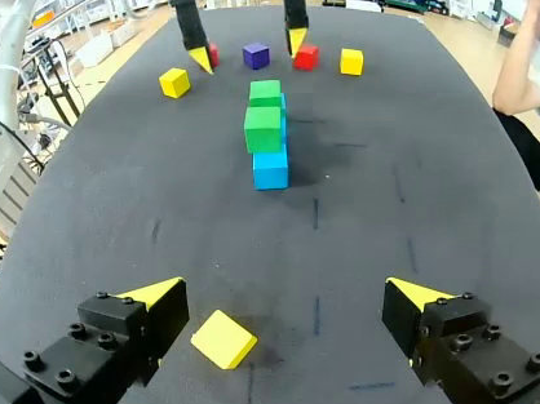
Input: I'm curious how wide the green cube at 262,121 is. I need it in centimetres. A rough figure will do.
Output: 3
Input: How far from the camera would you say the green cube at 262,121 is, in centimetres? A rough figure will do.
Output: 22
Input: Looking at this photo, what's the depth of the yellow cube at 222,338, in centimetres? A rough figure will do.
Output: 15
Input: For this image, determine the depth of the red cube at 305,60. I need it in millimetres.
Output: 375
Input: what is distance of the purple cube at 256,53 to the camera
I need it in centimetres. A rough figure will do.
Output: 37
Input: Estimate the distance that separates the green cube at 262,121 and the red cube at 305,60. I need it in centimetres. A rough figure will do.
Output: 21
